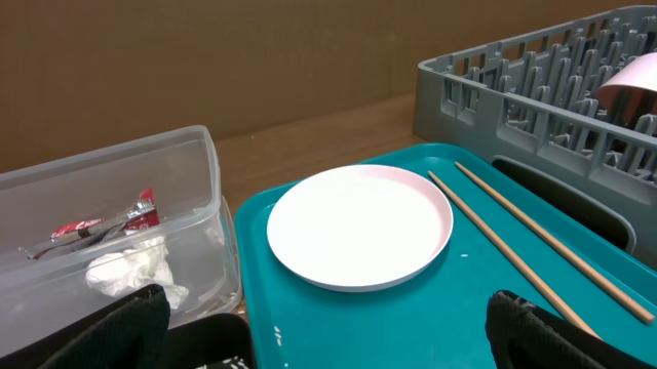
estimated width of the plate ... 183 millimetres
